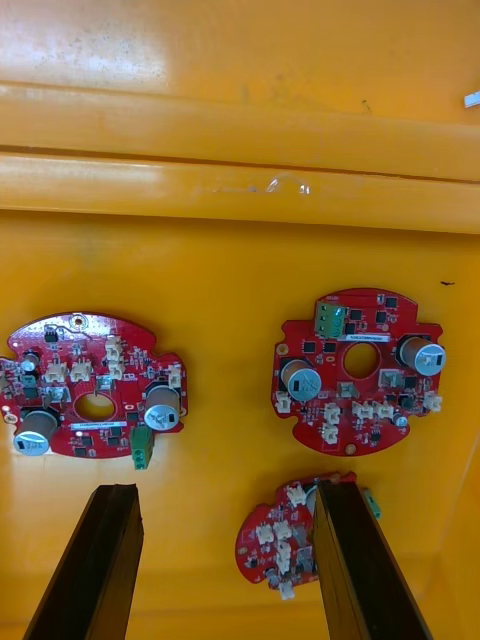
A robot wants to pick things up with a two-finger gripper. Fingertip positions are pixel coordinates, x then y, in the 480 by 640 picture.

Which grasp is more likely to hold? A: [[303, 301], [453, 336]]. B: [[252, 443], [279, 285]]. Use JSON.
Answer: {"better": "A", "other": "slips"}

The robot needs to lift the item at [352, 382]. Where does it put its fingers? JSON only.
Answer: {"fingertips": [[299, 446], [340, 293]]}

